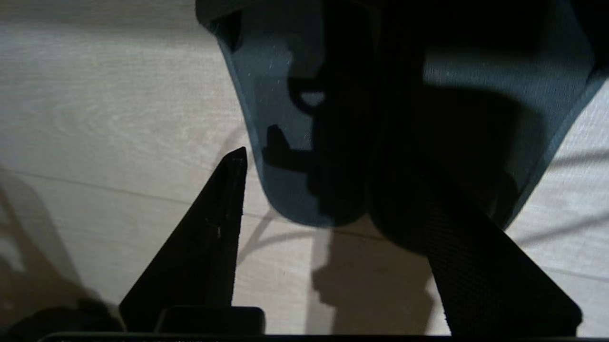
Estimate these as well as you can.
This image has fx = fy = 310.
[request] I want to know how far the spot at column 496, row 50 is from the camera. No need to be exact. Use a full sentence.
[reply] The camera sees the spot at column 496, row 50 at a depth of 5 inches.
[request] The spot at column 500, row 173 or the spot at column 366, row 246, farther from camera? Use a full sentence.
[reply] Of the spot at column 500, row 173 and the spot at column 366, row 246, the one with the larger depth is the spot at column 366, row 246.
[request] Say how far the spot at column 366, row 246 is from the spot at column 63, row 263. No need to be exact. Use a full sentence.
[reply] The estimated distance from the spot at column 63, row 263 to the spot at column 366, row 246 is 13 inches.
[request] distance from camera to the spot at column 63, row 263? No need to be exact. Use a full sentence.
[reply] The spot at column 63, row 263 is at a depth of 13 inches.
